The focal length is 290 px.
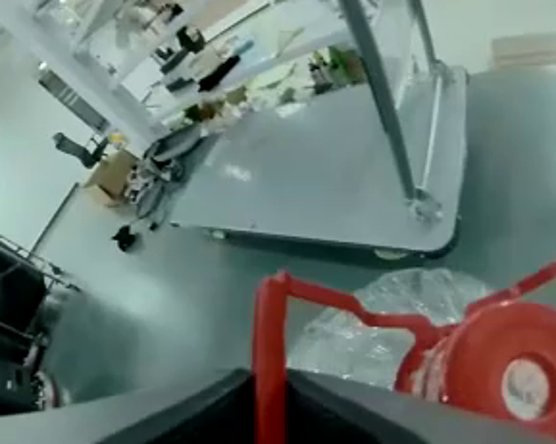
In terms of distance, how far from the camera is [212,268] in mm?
1190

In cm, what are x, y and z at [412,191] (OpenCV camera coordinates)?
(26.5, -6.2, 54.5)

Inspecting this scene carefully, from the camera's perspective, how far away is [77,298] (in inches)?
74.79

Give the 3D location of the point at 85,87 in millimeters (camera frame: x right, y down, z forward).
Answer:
(-1505, -1084, 1927)

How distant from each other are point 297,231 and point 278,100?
1459 millimetres

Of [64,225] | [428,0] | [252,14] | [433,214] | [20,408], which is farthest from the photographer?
[252,14]

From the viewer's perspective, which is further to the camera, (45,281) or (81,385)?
(45,281)

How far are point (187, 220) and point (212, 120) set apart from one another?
1513 millimetres

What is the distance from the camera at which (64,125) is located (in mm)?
4847

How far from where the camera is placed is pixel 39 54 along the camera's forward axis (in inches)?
67.16

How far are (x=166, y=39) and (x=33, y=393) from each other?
220.5 cm

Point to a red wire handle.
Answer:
(268, 396)

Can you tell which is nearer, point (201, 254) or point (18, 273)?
point (201, 254)

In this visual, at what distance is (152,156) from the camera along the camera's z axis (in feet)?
6.880

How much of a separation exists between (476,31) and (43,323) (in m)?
4.157

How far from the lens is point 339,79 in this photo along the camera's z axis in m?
1.618

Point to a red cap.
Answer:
[522, 375]

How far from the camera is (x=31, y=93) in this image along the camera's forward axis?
430.1cm

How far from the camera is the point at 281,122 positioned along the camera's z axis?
116.9cm
